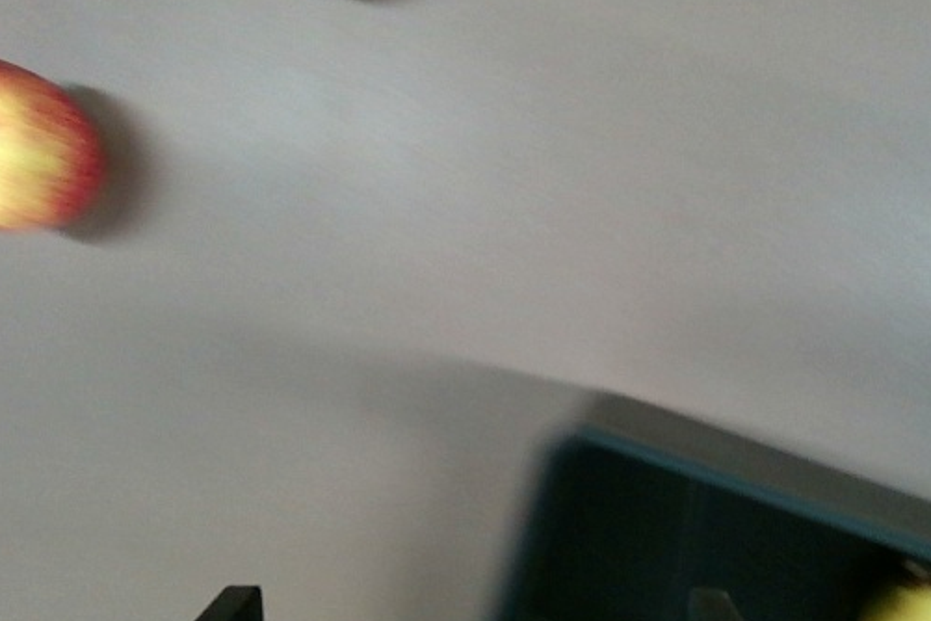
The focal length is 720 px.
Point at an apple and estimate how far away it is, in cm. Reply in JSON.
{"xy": [13, 160], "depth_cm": 28.9}
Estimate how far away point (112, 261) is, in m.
0.352
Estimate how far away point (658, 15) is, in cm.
29.4
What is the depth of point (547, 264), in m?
0.318
